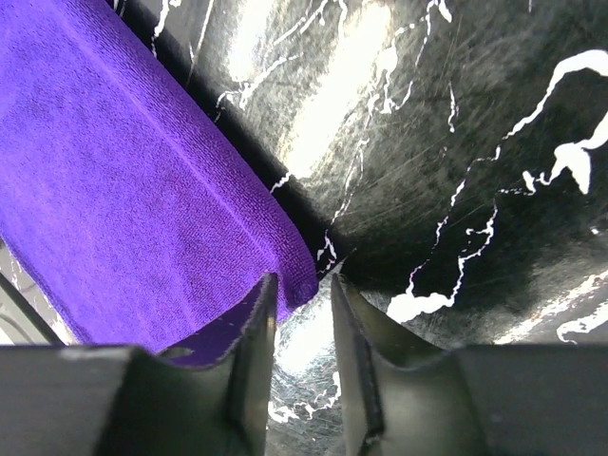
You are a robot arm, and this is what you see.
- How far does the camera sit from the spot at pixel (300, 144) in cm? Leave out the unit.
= 13.6
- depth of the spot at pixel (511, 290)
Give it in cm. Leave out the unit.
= 11.5
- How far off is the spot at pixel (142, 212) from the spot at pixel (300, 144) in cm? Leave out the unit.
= 10.7
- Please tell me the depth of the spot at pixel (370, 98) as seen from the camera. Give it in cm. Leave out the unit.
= 11.5
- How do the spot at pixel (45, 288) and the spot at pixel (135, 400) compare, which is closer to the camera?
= spot at pixel (135, 400)
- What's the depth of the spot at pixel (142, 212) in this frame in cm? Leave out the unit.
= 19.7
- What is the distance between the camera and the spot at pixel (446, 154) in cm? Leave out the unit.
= 11.0
